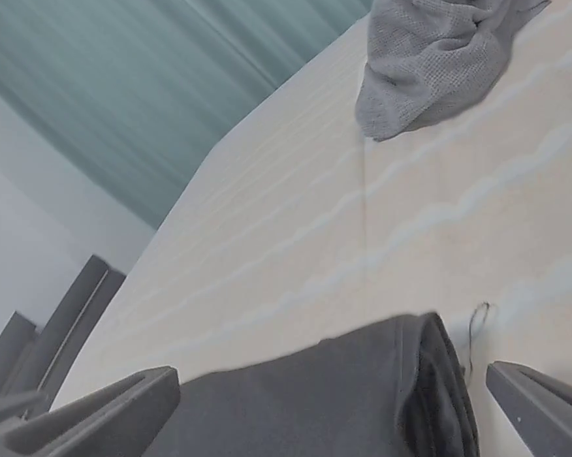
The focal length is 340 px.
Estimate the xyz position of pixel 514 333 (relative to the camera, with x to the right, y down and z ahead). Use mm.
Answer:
(93, 45, 119)

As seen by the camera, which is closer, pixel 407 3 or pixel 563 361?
pixel 563 361

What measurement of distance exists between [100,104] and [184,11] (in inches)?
35.15

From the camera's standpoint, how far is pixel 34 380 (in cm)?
170.9

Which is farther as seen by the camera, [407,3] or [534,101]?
[407,3]

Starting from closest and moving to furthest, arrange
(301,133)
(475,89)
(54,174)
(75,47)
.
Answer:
(475,89)
(301,133)
(75,47)
(54,174)

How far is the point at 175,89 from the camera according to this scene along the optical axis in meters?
1.76

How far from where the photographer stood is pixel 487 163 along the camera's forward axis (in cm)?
18.7

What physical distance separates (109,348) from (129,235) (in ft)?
6.79

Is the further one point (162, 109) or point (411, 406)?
point (162, 109)

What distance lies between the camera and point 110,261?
2354mm

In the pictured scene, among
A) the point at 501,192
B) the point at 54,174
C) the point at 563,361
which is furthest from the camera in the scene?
the point at 54,174

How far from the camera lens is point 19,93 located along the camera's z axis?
199.7 cm

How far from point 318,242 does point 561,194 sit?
0.19 metres

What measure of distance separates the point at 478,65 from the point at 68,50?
228.2cm

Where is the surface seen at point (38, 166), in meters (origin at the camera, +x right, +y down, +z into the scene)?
(-1.828, -0.423, 2.180)

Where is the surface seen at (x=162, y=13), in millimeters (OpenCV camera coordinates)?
(-640, -1049, 1458)

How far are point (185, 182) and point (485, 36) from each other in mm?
2217

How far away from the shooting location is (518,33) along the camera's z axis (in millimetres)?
241

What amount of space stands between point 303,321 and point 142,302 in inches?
20.73

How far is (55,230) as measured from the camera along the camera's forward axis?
2227 mm

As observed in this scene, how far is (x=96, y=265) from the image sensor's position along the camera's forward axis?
2294 mm

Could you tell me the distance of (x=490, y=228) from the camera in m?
0.16
